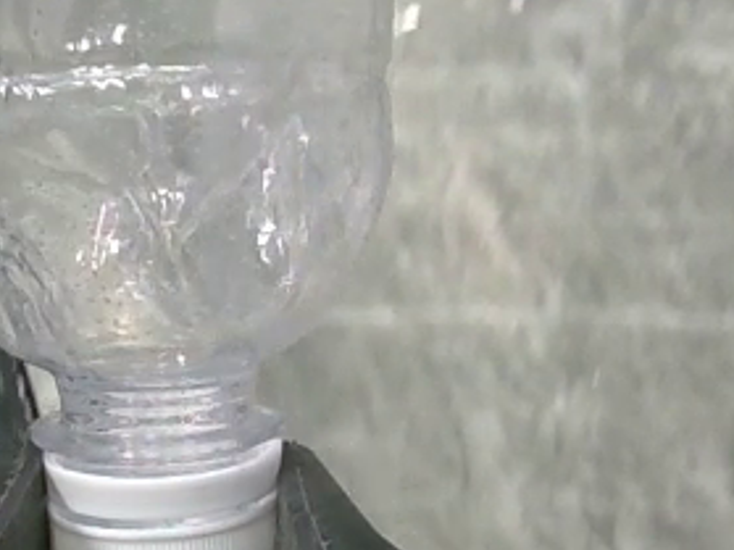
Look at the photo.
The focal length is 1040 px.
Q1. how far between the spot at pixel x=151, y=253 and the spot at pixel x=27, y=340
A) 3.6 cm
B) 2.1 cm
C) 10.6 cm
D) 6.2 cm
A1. B

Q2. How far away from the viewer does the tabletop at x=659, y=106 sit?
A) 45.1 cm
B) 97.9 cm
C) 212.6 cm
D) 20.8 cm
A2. A

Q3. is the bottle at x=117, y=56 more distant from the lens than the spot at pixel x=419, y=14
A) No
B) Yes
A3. A

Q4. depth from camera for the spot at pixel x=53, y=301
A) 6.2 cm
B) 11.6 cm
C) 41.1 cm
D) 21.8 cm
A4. B

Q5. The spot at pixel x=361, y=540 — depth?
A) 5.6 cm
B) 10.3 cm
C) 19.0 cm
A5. B

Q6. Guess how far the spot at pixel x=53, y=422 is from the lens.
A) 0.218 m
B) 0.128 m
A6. B

